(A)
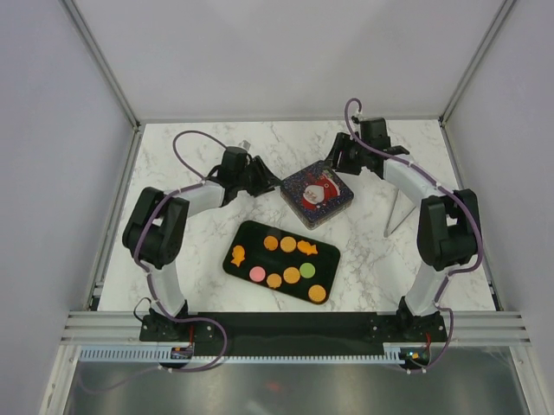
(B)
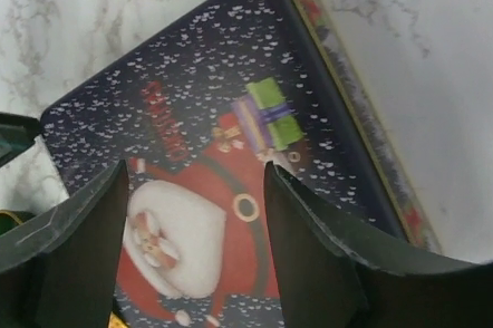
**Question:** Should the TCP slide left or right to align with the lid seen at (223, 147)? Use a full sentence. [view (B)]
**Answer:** Relative to my fingers, the lid seen at (223, 147) is on my right.

